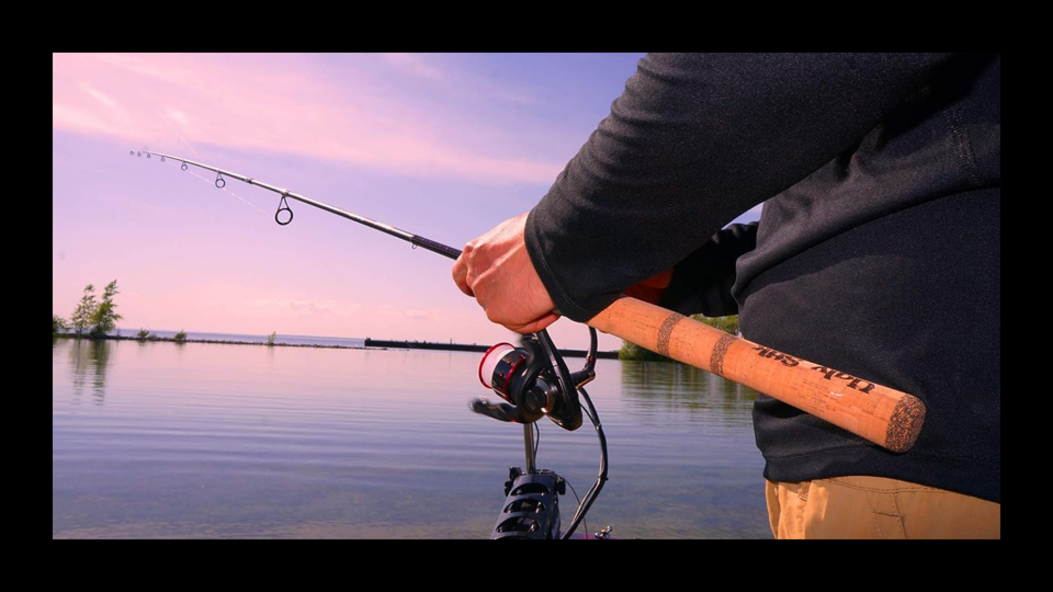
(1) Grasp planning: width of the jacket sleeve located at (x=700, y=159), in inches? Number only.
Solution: 7.2
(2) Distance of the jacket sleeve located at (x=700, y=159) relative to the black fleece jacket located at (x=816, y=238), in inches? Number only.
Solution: 6.3
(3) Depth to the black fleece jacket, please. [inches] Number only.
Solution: 34.4
